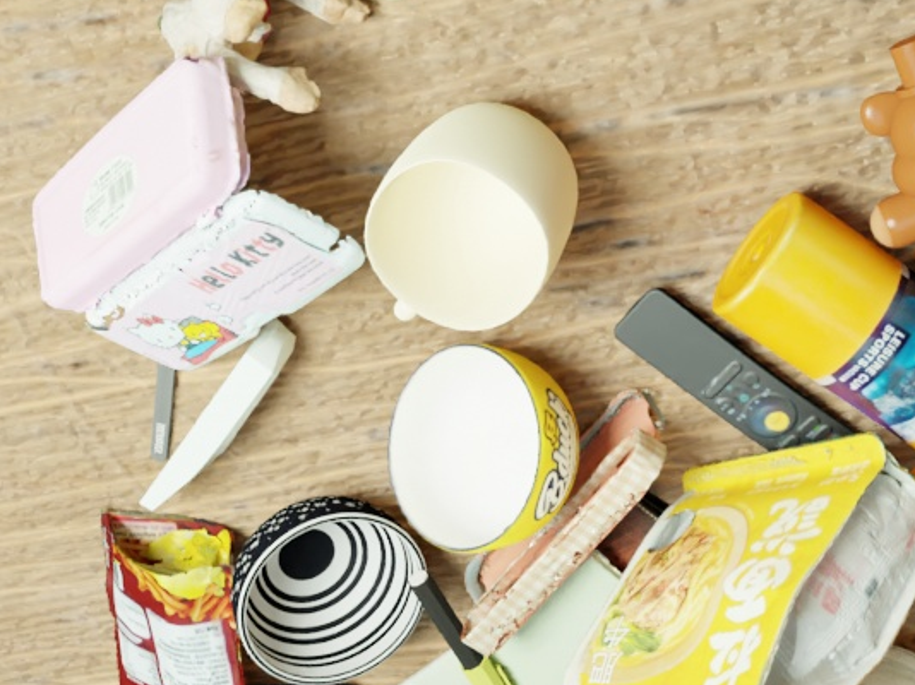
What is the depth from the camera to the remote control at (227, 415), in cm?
94.4
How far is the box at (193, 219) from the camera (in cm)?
83.5
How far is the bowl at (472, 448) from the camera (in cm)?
89.8
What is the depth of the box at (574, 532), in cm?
92.7
